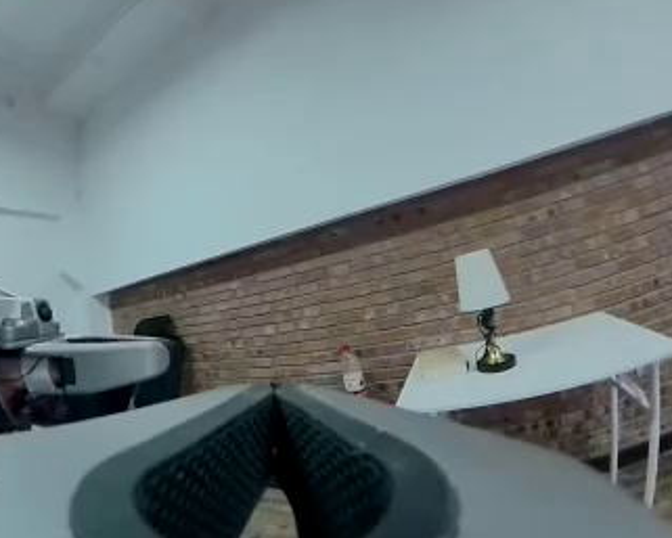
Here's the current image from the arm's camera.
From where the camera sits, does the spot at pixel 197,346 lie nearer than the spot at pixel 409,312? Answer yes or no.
no
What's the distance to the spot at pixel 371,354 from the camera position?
The depth is 5 ft.
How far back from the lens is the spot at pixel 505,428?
I'd estimate 4 ft.
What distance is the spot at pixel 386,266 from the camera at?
5 ft, roughly.
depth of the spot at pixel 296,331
That's 5 ft.
